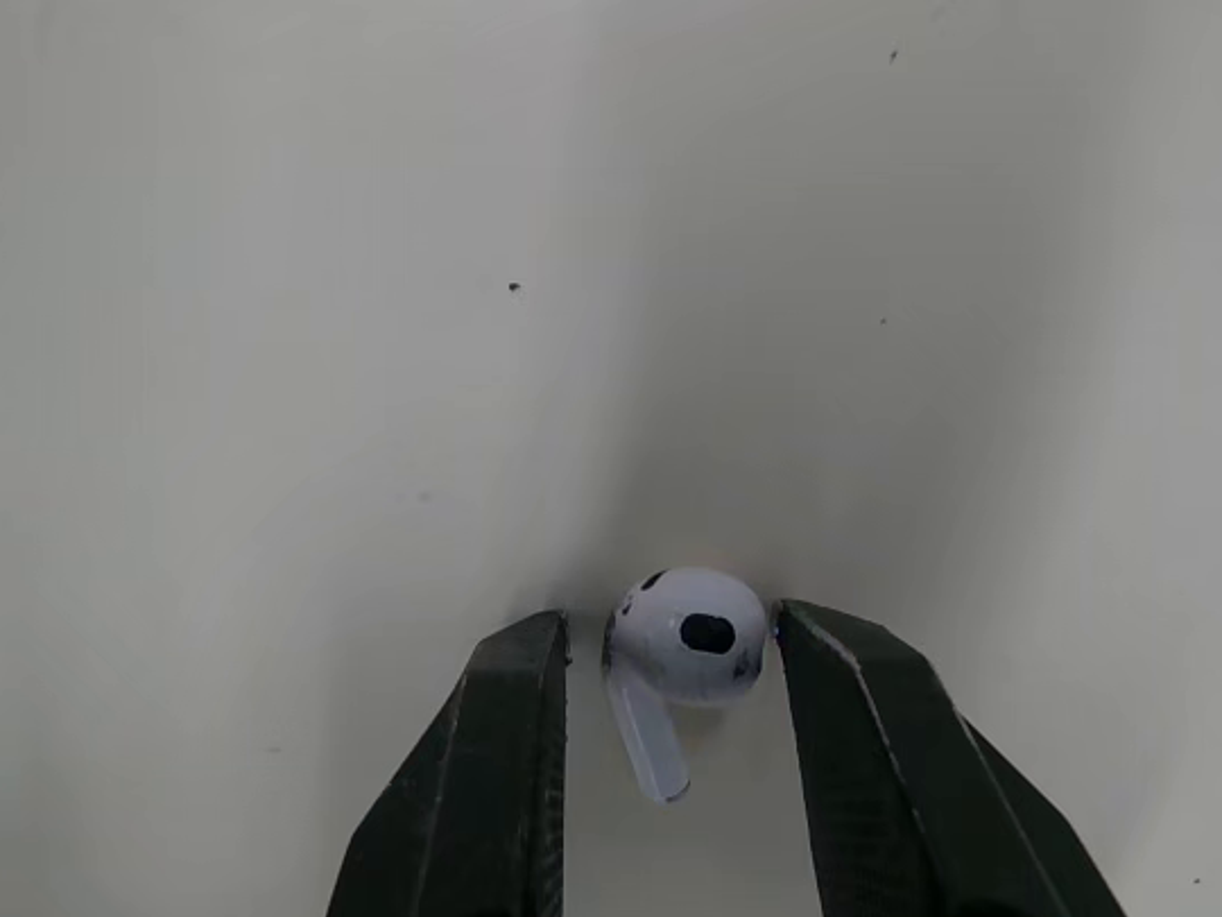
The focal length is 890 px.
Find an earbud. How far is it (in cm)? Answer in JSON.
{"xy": [686, 632], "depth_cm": 9.4}
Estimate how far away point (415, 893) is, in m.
0.061
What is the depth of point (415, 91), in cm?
8.1
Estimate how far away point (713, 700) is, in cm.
9.4
